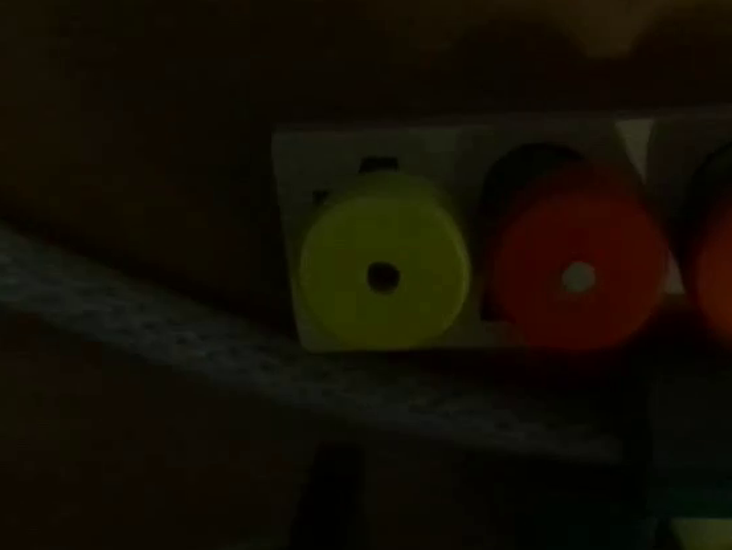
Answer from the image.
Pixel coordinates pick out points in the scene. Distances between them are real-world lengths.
Input: Compute the norm of the vector from the spot at pixel (x=469, y=502) to the spot at pixel (x=597, y=182). No need to be exact.
Output: The actual distance between the spot at pixel (x=469, y=502) and the spot at pixel (x=597, y=182) is close to 0.10 m.
Input: Checking: how far is the spot at pixel (x=567, y=546) from my camera right now? No need to be exact.
Output: The depth of the spot at pixel (x=567, y=546) is 0.24 m.
Input: Quick one: depth of the spot at pixel (x=174, y=155)? No need to be exact.
Output: The spot at pixel (x=174, y=155) is at a depth of 0.24 m.
